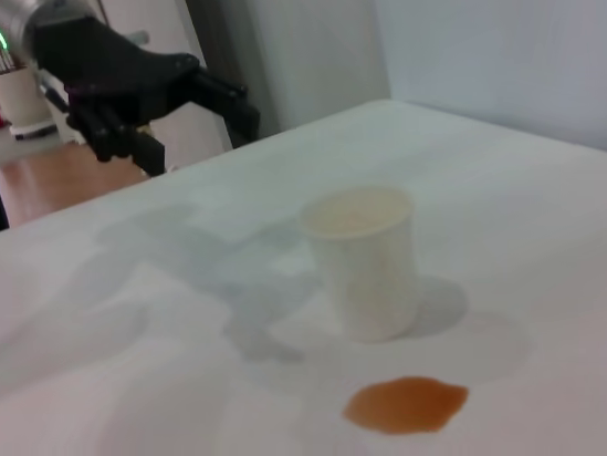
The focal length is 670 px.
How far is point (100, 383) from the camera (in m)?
0.436
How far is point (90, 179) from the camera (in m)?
2.947
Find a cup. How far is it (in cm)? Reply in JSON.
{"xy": [353, 259], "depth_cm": 38.4}
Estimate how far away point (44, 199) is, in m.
2.827
